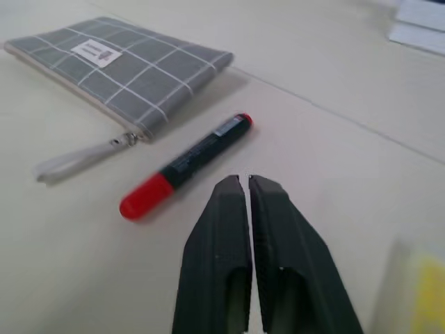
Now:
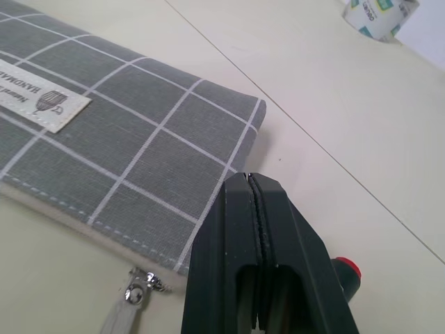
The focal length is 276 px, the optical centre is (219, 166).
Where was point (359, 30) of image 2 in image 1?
out of view
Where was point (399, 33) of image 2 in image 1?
out of view
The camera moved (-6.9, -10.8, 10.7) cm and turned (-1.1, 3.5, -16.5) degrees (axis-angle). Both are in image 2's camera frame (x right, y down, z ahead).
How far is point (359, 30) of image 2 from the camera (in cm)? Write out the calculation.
In image 1: out of view, so can't triangulate
Estimated depth ≈ 42.4 cm
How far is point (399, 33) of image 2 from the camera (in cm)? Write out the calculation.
In image 1: out of view, so can't triangulate
Estimated depth ≈ 44.4 cm
